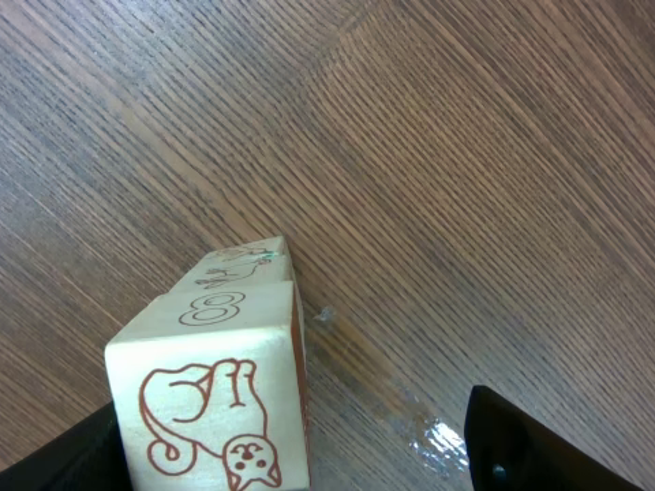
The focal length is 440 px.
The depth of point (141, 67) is 145mm.
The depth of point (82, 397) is 166mm.
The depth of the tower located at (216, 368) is 71mm.
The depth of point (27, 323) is 159mm.
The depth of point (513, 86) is 154mm.
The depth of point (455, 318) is 169mm.
